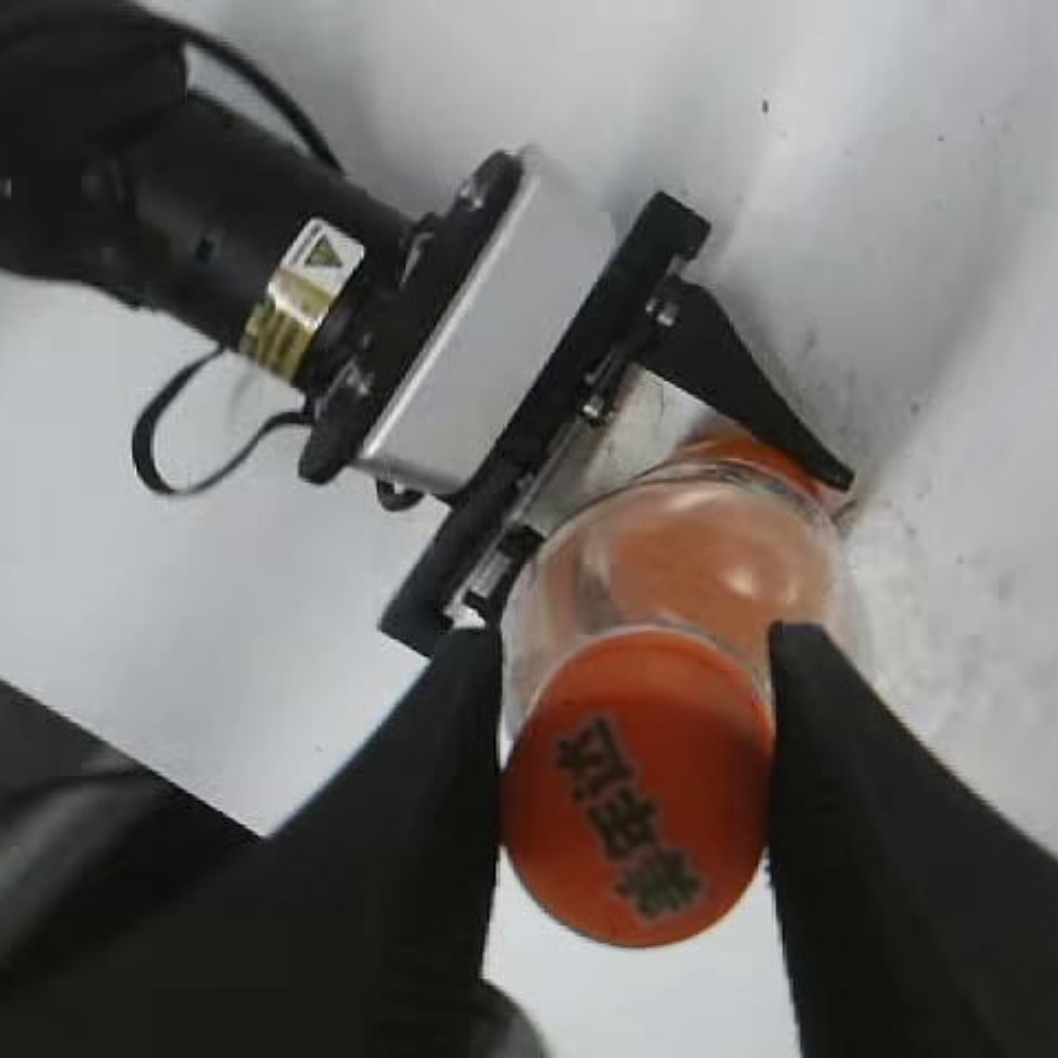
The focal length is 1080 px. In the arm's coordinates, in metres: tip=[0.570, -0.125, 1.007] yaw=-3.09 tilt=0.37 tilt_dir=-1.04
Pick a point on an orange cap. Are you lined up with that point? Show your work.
Orange cap: pixel (644, 812)
Going straight down, the gripper lands at: (640, 716)
Error right in the image ≈ 0.004 m
Error up in the image ≈ -0.003 m
Image right, in the arm's axes = (cos(yaw), sin(yaw)) = (cos(-3.09), sin(-3.09)) = (-0.999, -0.052)
Image up, in the arm's axes = (-sin(yaw), cos(yaw)) = (0.052, -0.999)
Move = error right × image right + error up × image up = 0.004 × (-0.999, -0.052) + (-0.003) × (0.052, -0.999) = (-0.004, 0.003) m
Target = tip + move = (0.570, -0.125) + (-0.004, 0.003) = (0.566, -0.122) m
Length of the move = √((-0.004)² + 0.003²) = 0.005 m
Lined up (within 0.02 m)? 0.005 < 0.02, so yes
